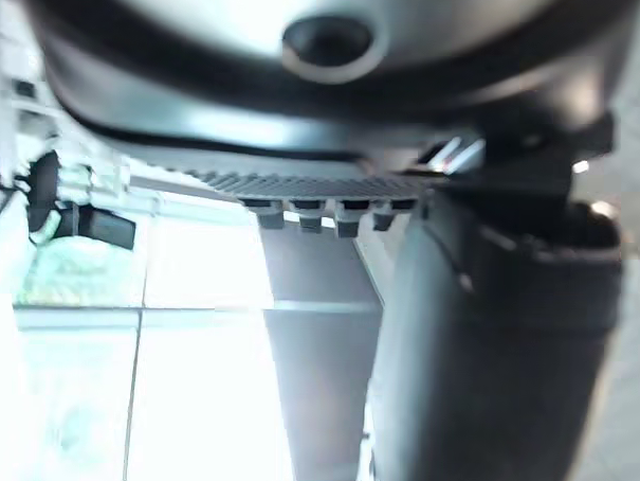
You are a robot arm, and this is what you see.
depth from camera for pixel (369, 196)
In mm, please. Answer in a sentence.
In camera coordinates, pixel (369, 196) has a depth of 74 millimetres.
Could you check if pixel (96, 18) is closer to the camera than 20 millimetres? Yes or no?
No
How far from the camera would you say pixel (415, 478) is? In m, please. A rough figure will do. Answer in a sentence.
In this image, the depth of pixel (415, 478) is roughly 0.06 metres.
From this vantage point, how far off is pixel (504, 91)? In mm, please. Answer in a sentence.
The range from the camera to pixel (504, 91) is 44 millimetres.
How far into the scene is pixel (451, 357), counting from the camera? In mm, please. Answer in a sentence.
From the viewpoint of this photo, pixel (451, 357) is 54 millimetres away.
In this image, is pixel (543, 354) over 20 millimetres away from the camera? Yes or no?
Yes
